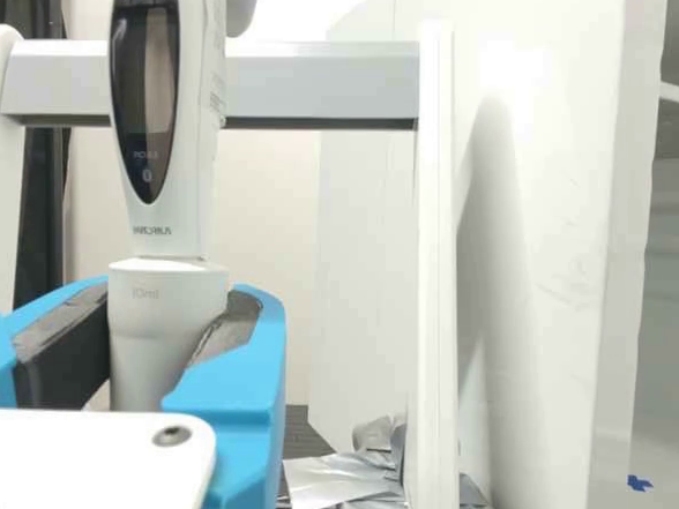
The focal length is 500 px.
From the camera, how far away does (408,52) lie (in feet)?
0.979

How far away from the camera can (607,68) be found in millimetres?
248

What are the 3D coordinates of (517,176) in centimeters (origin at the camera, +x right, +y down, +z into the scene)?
(10.6, -4.7, 30.0)

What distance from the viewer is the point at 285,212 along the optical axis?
45.78 inches

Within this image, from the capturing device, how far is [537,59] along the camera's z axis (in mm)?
287

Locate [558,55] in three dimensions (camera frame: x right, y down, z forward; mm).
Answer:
(117, -107, 274)

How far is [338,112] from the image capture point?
29.6cm

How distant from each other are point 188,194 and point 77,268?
46.81 inches

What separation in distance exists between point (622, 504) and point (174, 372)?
0.269 m

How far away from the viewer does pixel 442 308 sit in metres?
0.267

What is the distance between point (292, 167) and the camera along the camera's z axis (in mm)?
1161

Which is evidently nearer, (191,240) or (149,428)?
(149,428)

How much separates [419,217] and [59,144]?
1.093m

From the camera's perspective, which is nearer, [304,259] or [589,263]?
[589,263]

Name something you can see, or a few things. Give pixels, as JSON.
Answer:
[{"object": "dark display window", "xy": [146, 104]}]

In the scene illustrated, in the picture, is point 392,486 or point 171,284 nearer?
point 171,284

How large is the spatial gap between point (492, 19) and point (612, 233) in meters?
0.159

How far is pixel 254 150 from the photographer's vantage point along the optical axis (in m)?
1.164
